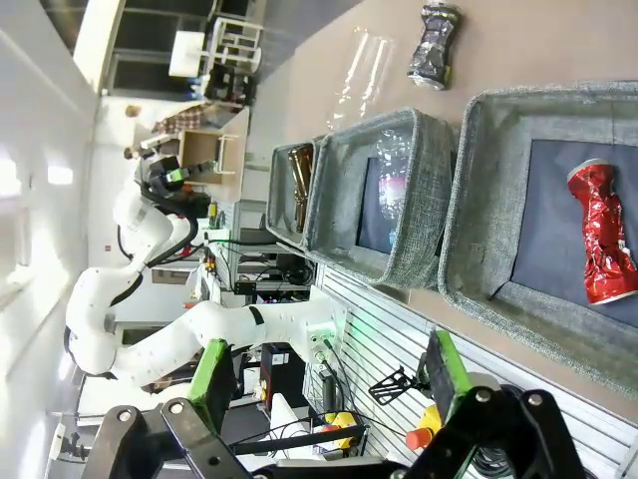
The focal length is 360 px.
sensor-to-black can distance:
433 mm
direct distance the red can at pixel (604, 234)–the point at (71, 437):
796 mm
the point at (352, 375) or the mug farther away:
not in the image
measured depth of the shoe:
shoe not visible
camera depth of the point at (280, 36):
3544 mm
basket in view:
yep
